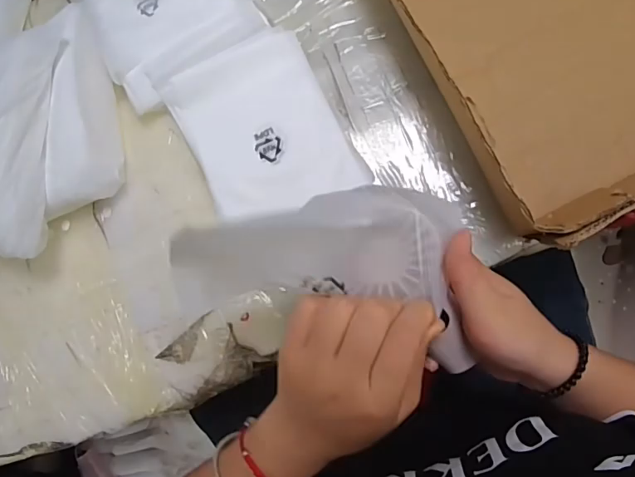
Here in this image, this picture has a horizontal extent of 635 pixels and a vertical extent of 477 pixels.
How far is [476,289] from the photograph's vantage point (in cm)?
26.4

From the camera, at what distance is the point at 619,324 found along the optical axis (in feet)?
3.249

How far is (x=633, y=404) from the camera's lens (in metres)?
0.283

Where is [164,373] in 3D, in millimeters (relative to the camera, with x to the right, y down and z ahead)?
(-117, 104, 368)

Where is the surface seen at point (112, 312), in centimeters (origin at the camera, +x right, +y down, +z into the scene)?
(-16.4, 6.3, 38.4)

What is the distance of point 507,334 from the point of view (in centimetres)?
27.2

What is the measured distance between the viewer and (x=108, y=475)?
2.993 ft

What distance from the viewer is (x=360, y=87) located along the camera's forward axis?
0.373 metres

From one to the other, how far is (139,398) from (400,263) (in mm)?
248

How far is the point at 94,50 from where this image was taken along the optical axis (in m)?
0.382

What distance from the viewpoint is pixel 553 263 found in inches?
20.02

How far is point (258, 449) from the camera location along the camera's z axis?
29.8 centimetres

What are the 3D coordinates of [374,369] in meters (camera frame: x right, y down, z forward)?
(0.027, 0.065, 0.245)
